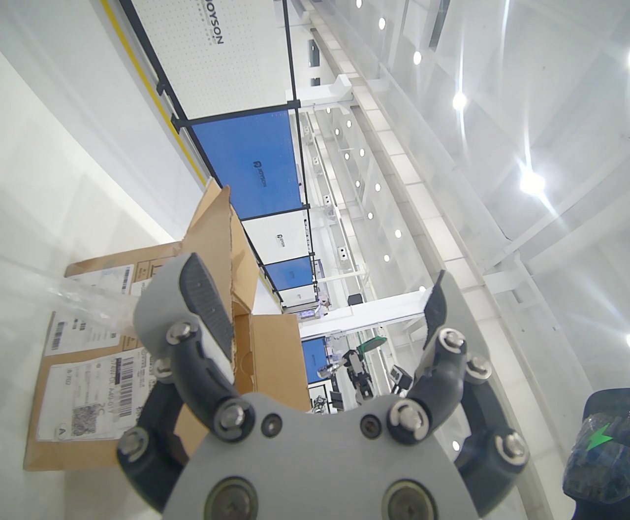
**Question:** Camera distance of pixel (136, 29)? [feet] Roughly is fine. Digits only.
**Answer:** 5

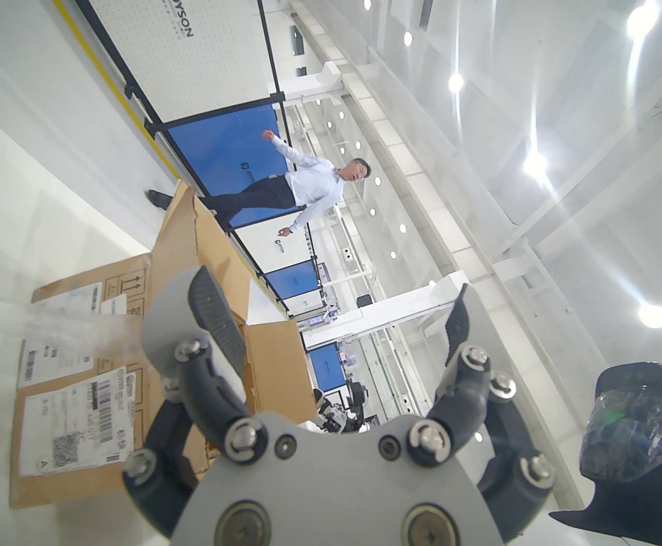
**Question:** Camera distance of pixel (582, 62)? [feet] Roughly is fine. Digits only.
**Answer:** 7

